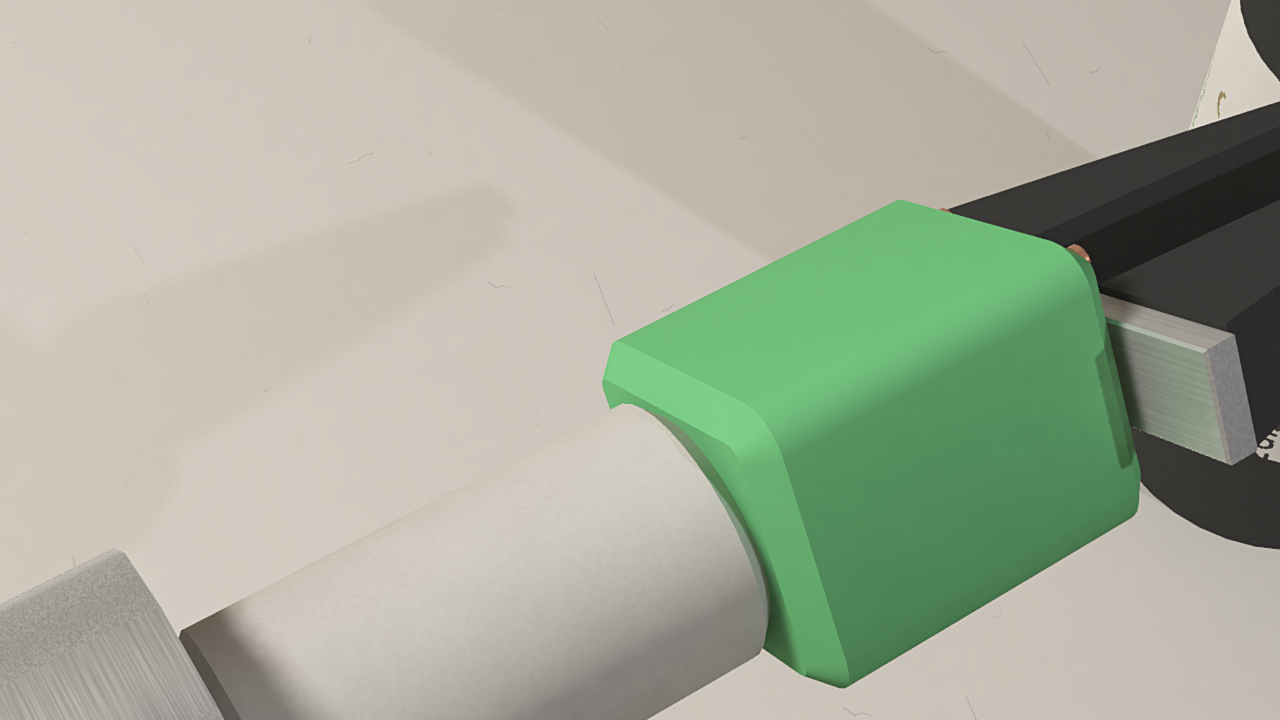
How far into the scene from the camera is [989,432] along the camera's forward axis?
28.9cm

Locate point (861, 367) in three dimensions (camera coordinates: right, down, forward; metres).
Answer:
(0.031, 0.001, 0.279)

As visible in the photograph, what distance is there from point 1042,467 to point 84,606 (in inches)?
5.40

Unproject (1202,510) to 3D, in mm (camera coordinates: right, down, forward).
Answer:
(152, 41, 539)

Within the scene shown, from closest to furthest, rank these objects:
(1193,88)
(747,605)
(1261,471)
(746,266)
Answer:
(747,605), (1261,471), (746,266), (1193,88)

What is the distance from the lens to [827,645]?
286 millimetres

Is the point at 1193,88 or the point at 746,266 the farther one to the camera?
the point at 1193,88

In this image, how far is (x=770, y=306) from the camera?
30.4 centimetres

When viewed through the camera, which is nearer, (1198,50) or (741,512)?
(741,512)

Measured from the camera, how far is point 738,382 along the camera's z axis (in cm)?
28.3

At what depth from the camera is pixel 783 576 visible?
282mm

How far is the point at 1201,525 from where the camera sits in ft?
1.782

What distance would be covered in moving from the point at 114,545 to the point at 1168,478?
0.286m

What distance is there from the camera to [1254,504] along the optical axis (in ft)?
1.727

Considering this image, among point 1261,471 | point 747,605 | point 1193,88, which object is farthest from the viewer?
point 1193,88

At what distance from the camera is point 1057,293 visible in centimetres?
28.9

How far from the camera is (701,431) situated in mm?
283

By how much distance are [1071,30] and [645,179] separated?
155 mm

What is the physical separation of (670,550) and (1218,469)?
0.287 meters

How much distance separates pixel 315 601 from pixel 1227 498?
32.8cm

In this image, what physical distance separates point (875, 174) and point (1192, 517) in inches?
5.82

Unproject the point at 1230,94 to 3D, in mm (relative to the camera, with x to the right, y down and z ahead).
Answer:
(133, -60, 451)
